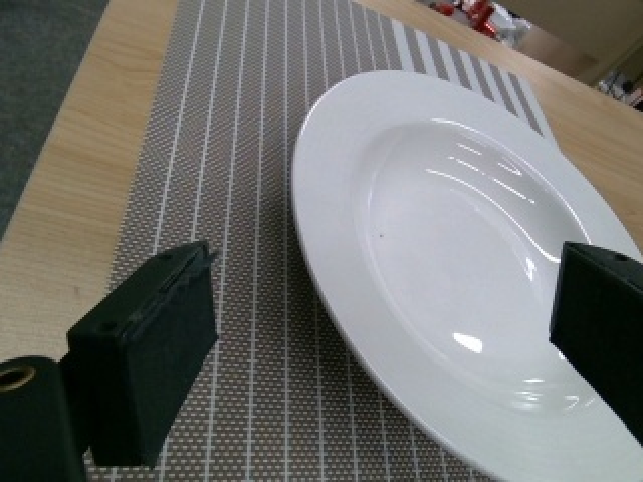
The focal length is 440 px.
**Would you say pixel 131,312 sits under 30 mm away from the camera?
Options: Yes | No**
No

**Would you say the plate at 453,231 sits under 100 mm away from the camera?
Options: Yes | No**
No

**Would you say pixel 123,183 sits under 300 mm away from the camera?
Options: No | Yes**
Yes

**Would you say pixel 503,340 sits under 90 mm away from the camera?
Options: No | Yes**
No

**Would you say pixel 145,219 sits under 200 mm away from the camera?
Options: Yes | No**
Yes

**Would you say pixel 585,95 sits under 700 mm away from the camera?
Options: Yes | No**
Yes

